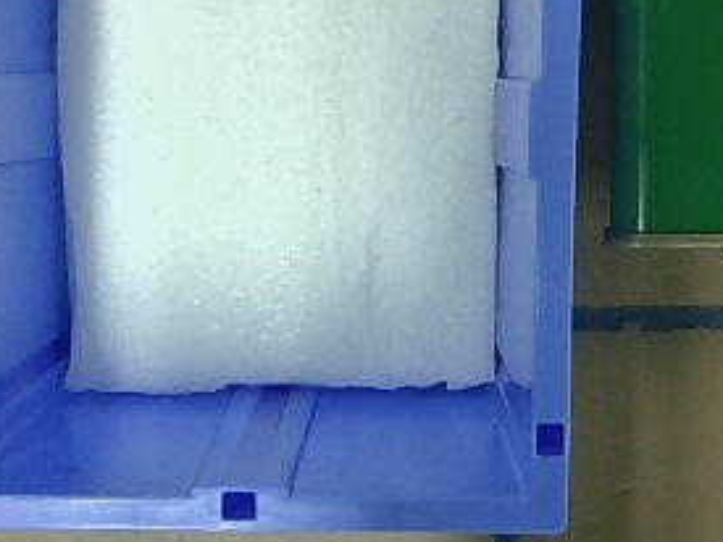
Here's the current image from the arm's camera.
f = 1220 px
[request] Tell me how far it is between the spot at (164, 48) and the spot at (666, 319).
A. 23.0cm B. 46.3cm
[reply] A. 23.0cm
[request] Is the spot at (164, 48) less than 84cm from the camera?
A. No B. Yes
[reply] B. Yes
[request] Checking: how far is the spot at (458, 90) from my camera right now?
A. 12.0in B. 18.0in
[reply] B. 18.0in
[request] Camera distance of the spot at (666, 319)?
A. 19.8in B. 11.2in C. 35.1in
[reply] A. 19.8in
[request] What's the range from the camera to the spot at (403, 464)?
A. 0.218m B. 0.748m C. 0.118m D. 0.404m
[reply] D. 0.404m
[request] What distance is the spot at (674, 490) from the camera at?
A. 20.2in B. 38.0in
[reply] A. 20.2in
